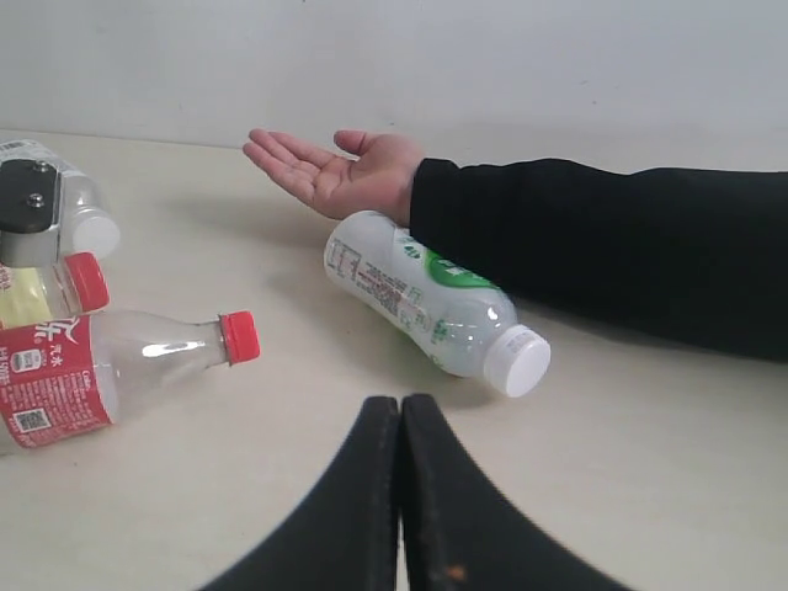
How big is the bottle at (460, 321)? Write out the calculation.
Real size ≈ 17.3 cm
Opposite edges: (335, 227), (538, 380)
Size in pixels = √((538 − 335)² + (380 − 227)²) = 254 px
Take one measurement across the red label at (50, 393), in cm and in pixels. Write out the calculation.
Real size ≈ 6.3 cm
Opposite edges: (37, 325), (59, 440)
Size in pixels = √((59 − 37)² + (440 − 325)²) = 117 px
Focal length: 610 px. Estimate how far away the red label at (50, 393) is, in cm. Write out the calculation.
Distance from the camera = focal length × real size ÷ size in pixels = 610 × 6.3 ÷ 117 = 32.8 cm
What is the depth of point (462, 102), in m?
0.657
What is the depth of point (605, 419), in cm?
38.0
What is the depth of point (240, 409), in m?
0.377
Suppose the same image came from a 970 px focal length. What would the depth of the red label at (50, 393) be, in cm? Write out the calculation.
Distance from the camera = focal length × real size ÷ size in pixels = 970 × 6.3 ÷ 117 = 52.2 cm
